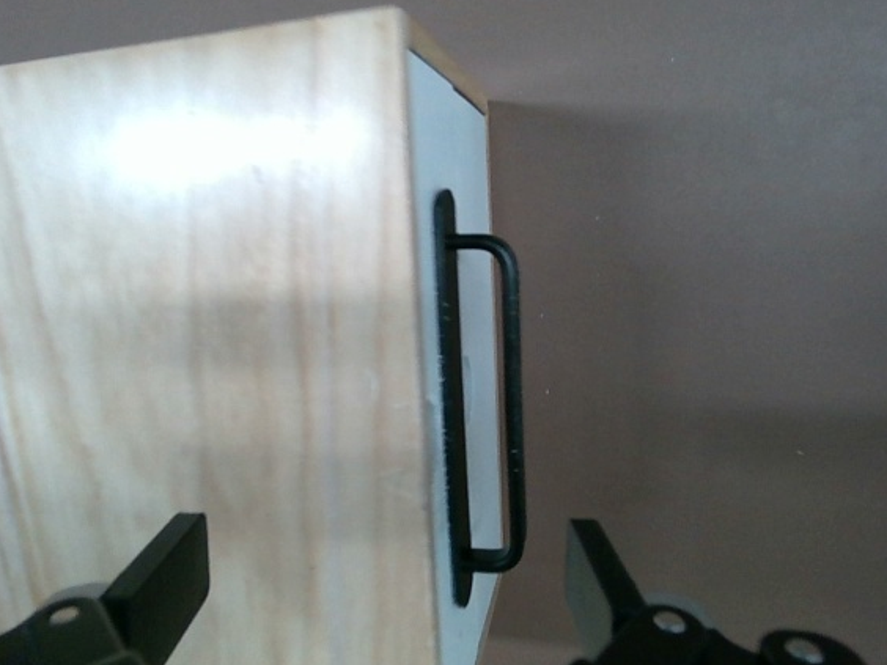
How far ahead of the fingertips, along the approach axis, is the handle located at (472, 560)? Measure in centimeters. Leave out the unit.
12.1
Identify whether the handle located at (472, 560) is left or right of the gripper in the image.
right
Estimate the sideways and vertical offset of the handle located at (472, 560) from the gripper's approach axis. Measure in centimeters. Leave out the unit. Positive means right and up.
3.2, -6.2
